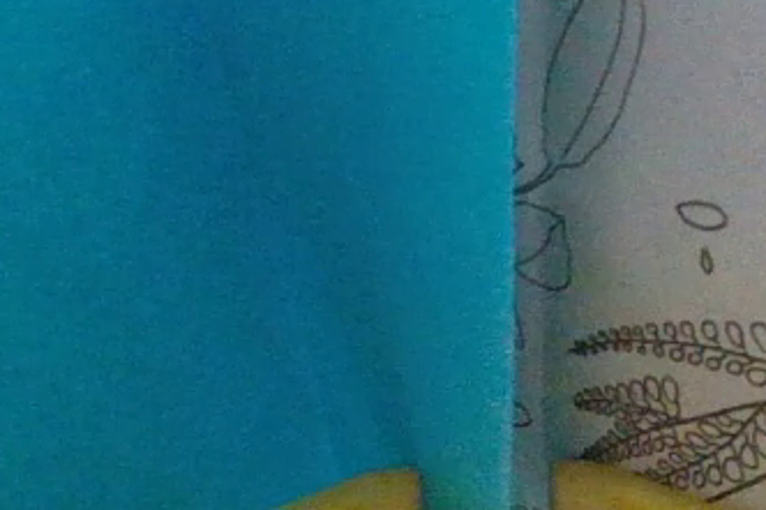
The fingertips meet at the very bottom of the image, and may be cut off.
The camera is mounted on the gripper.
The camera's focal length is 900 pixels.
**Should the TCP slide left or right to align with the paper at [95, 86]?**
left

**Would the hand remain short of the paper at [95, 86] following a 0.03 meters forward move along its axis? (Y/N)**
N

